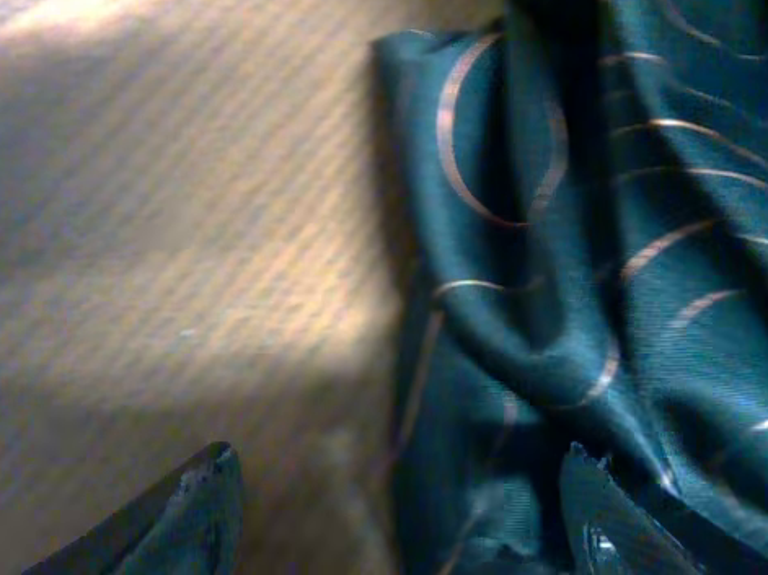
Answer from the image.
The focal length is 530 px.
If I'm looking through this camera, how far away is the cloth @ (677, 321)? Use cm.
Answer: 8.6cm
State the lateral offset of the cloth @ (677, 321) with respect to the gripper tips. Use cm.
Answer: 4.6cm right
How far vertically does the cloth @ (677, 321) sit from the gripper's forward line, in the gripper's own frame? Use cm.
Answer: 2.8cm up
